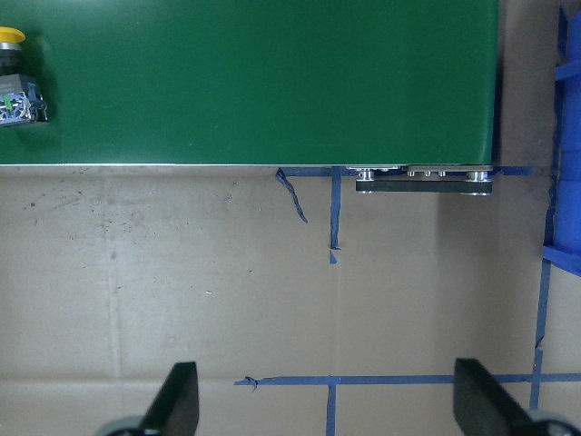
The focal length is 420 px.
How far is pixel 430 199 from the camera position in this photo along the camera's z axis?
46.1cm

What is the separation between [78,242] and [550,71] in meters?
0.540

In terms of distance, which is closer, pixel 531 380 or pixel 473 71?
pixel 473 71

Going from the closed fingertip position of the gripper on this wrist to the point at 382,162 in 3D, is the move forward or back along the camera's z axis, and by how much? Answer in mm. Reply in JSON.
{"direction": "forward", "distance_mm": 225}

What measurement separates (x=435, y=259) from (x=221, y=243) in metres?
0.237

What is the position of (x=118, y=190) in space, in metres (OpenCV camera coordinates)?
(-0.188, -0.030, 0.457)

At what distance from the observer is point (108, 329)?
0.477 m

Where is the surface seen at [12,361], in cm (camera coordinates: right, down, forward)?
(-32.1, 16.5, 48.1)

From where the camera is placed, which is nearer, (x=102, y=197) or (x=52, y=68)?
(x=52, y=68)

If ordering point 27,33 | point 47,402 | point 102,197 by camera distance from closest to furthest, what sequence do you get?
point 27,33
point 102,197
point 47,402

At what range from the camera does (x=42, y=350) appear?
48.0 cm

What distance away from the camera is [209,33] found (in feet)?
1.217

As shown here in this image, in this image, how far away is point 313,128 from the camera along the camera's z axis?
38.2 cm

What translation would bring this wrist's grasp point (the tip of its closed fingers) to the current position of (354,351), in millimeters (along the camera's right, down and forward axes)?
(59, 96, 323)

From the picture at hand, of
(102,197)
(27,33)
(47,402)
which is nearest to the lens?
(27,33)

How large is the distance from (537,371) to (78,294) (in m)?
0.533

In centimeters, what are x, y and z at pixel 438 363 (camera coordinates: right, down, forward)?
(16.8, 16.8, 48.6)

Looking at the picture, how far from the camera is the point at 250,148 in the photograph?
0.383 metres

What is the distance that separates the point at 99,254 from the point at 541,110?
0.504 m

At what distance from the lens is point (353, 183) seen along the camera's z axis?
1.505 ft

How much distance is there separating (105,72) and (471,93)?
0.327 metres

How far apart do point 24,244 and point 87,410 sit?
20.4 cm

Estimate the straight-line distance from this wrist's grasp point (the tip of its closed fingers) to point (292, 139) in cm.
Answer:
25.7

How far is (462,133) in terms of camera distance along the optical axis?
15.12 inches

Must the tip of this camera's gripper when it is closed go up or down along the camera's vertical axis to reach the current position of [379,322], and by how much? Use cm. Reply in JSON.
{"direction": "down", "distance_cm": 6.0}

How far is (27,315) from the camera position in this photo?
1.555ft

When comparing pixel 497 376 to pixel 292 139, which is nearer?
pixel 292 139
